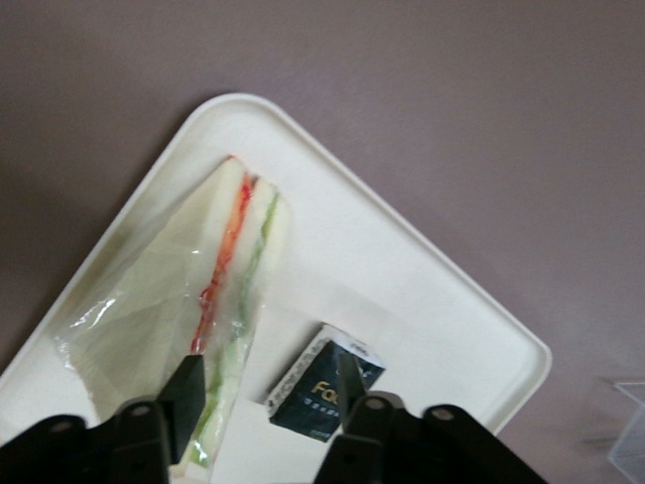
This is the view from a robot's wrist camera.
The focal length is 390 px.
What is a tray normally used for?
It is used for carrying or holding food and other items.
From where this photo was taken, how far away is the cream tray at (422, 291)?
29.9 cm.
Does the surface at (425, 176) sit beyond the 10 cm mark from the camera?
Yep.
how far away is the surface at (91, 116) from the camera in this shot
19.8 cm.
Can you tell me which is farther away, the small black box at (324, 386) or the wrapped sandwich at (191, 312)?
The small black box.
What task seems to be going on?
The gripper seems to be picking up or placing a small dark packet on a tray.
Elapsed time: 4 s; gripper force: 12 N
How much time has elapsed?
4 seconds have elapsed.
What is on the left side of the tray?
A wrapped sandwich
